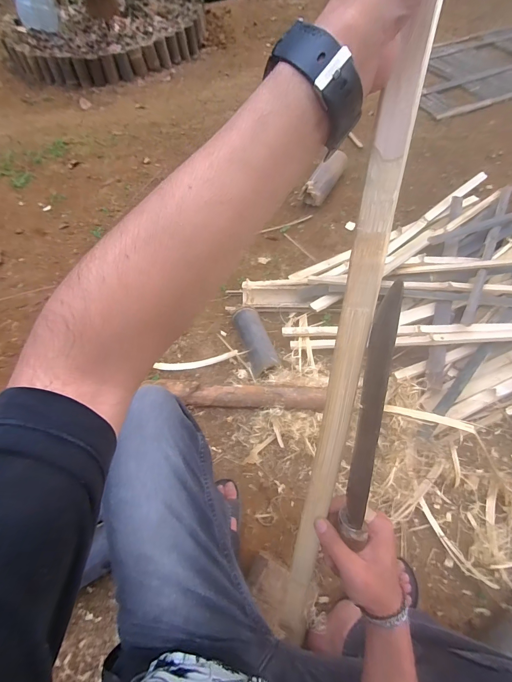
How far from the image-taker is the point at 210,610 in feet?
1.453

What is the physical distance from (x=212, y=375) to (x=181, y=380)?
0.095 meters

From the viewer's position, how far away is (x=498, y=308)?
97.4 centimetres

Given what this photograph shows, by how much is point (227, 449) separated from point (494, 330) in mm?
793

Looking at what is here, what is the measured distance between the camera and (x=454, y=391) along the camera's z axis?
0.807 m

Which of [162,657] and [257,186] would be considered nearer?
[257,186]

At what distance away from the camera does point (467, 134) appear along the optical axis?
5.494ft

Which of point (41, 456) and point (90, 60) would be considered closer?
point (41, 456)

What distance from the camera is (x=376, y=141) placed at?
0.224m

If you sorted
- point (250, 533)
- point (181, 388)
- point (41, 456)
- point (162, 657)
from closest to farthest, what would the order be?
1. point (41, 456)
2. point (162, 657)
3. point (250, 533)
4. point (181, 388)

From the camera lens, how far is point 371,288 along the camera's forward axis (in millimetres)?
254

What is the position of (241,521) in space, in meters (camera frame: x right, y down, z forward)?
(-0.035, 0.427, 0.746)

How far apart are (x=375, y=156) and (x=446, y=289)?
0.936 metres

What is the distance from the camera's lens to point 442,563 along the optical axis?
693 mm

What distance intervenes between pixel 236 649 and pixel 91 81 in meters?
2.842

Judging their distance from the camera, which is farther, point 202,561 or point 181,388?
point 181,388

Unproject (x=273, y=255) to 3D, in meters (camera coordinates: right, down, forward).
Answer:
(0.069, -0.339, 1.254)

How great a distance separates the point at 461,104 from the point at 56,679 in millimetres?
2817

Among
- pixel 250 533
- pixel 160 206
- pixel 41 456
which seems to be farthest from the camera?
pixel 250 533

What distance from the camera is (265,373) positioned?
930 millimetres

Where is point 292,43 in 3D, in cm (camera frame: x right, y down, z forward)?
(2.0, -16.3, 17.3)

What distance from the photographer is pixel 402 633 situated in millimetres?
305
